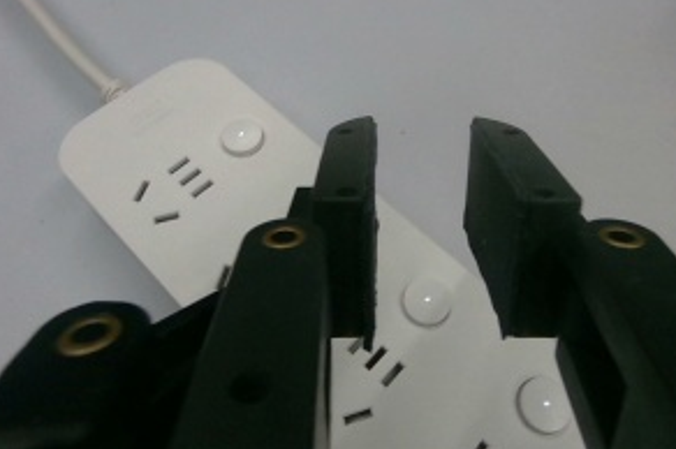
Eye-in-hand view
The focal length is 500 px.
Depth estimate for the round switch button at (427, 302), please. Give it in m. 0.149 m
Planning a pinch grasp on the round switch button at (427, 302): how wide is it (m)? 0.014 m
